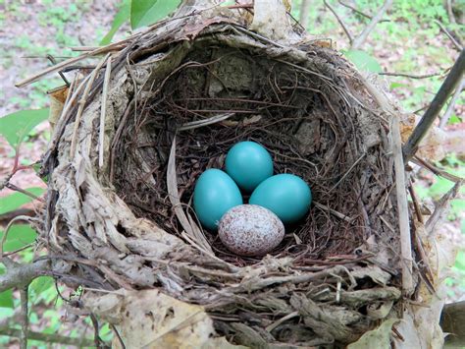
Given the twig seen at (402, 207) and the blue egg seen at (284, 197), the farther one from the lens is the blue egg.
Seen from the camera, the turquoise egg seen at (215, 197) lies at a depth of 10 inches.
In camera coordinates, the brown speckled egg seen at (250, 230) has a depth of 9 inches.
